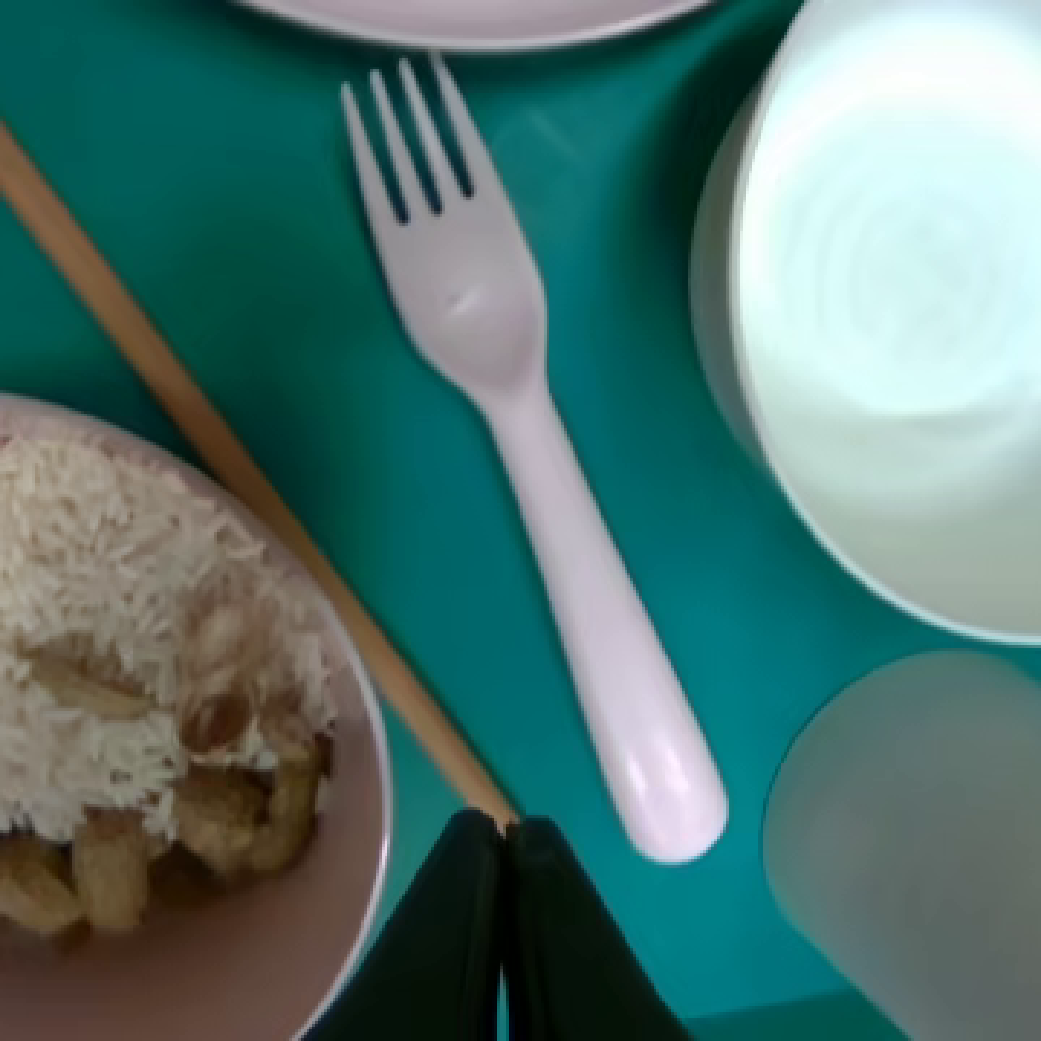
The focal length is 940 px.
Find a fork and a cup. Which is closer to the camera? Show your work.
Fork: at (461, 273), depth ≈ 16.9 cm
Cup: at (1033, 894), depth ≈ 14.8 cm
Comparison: 14.8 < 16.9
Closer to the camera: cup
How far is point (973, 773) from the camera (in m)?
0.17
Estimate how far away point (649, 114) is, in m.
0.17
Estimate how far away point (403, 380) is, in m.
0.17
